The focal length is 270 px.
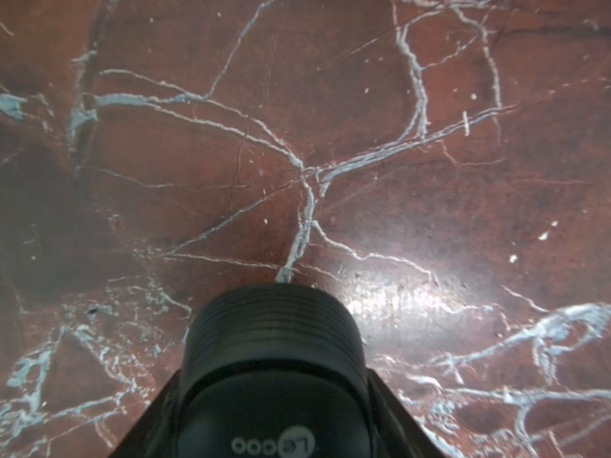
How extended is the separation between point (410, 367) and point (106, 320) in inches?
5.90

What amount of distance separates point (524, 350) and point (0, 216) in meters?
0.253

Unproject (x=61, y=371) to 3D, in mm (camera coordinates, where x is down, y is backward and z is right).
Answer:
(68, -122, -125)

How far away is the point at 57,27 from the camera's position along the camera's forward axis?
3.91 inches

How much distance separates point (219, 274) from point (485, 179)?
12.4 centimetres

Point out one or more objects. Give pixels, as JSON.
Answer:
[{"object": "dark grey oval computer mouse", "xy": [273, 363]}]

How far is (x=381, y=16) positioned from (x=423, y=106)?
3.8 centimetres

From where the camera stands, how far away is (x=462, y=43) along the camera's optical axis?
116 mm

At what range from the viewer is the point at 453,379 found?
0.456 feet

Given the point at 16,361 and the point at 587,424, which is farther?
the point at 587,424

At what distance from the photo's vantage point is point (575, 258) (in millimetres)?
135

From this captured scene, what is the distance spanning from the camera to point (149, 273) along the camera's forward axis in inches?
4.67

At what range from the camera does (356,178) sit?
12.1cm

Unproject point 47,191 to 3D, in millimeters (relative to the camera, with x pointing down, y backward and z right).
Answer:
(-16, -109, -118)

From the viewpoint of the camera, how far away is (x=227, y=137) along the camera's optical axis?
113mm

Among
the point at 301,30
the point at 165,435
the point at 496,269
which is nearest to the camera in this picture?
the point at 165,435

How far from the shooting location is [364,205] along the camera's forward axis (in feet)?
0.403

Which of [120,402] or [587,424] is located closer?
[120,402]
